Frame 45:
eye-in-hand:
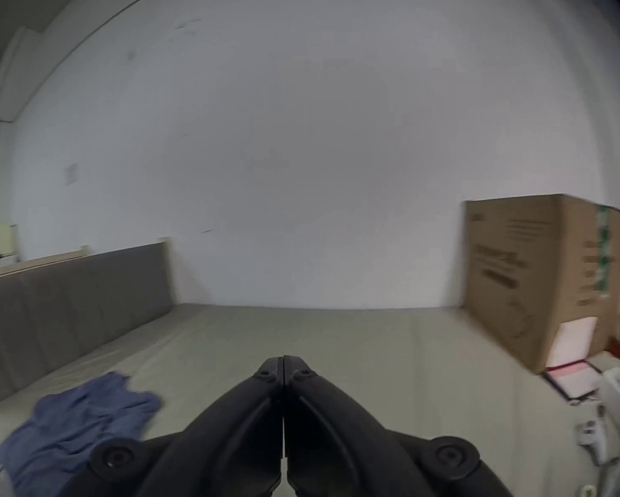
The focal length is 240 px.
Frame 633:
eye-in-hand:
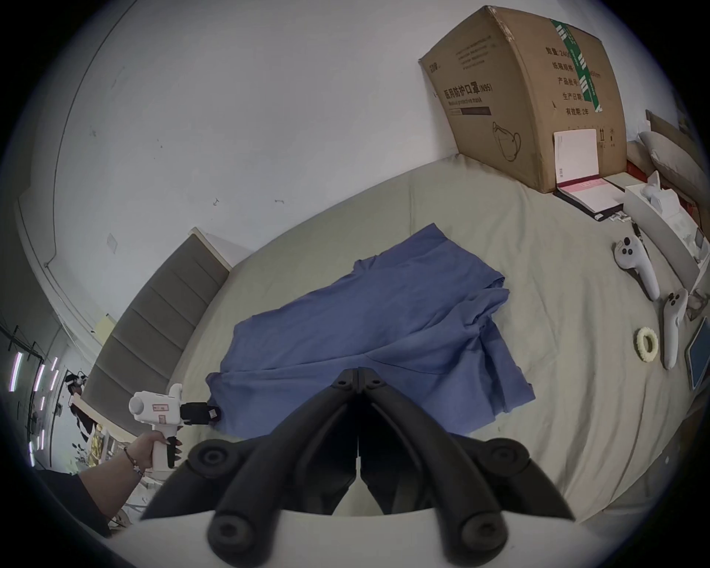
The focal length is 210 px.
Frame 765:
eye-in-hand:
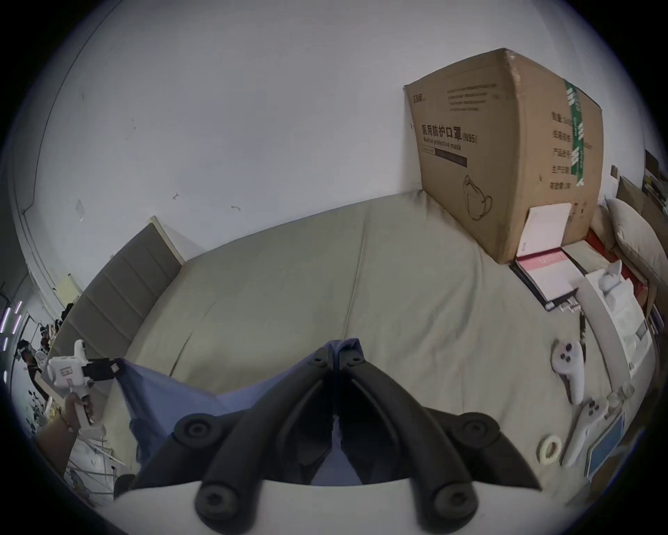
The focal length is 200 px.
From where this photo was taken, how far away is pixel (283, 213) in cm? Roughly 94.3 cm from the viewpoint.
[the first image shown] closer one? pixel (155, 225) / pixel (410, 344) The closer one is pixel (410, 344).
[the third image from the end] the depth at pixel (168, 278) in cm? Its depth is about 112.5 cm.
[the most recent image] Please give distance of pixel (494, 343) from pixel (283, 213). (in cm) About 96.1 cm.
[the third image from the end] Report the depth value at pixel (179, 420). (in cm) 37.4 cm from the camera.
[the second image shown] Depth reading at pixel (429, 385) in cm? About 22.5 cm from the camera.
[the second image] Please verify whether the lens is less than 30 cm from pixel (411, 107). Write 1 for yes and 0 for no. 0
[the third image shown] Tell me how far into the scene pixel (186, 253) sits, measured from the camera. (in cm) The camera is 106.6 cm from pixel (186, 253).
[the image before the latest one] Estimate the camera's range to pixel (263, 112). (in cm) Looks like 69.6 cm.
